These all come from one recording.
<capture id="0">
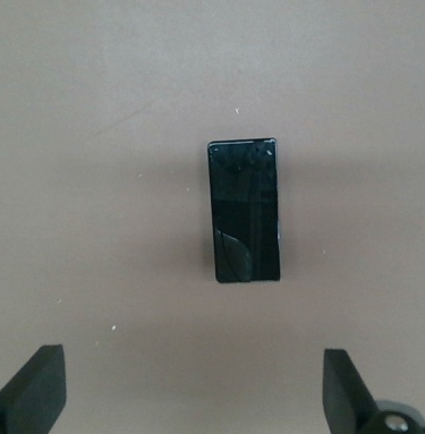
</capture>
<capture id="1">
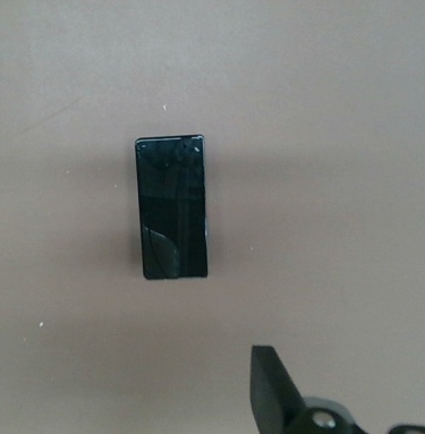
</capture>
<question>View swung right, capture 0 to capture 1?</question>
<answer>yes</answer>
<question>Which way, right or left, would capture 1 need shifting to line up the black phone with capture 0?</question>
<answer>right</answer>
